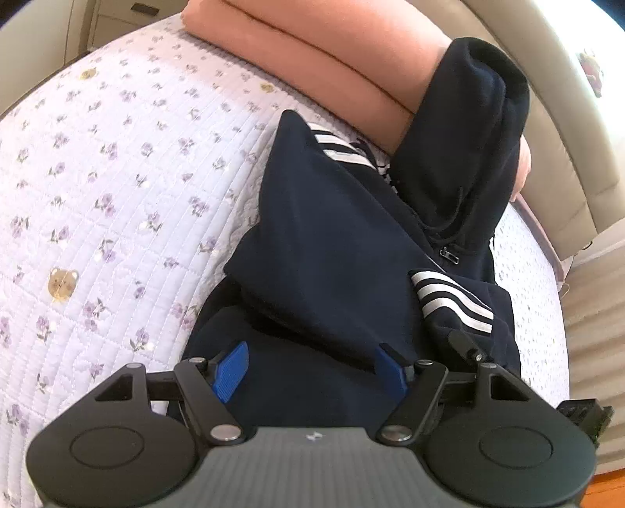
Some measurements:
Query: distance camera the surface at 479,56
Answer in a sentence.
Result: The surface at 479,56 sits about 29.1 cm away.
Query: At what distance from the camera does the surface at 498,70 appear? Tell me briefly.
Result: Looks like 30.1 cm.
Query: What is the true 3D distance from the surface at 398,367 to the surface at 479,56? Tell me briefly.
Result: Best guess: 45.8 cm.
Query: Next, the distance between the surface at 290,303 and the surface at 311,196. Tell me briefly.
Result: About 10.9 cm, straight-line.
Query: Compute the depth of the surface at 209,405 in camera coordinates. Answer in a sentence.
Result: That's 6.9 cm.
Query: What's the z-distance of the surface at 290,303 from the camera? Answer in a sentence.
Result: The camera is 19.5 cm from the surface at 290,303.
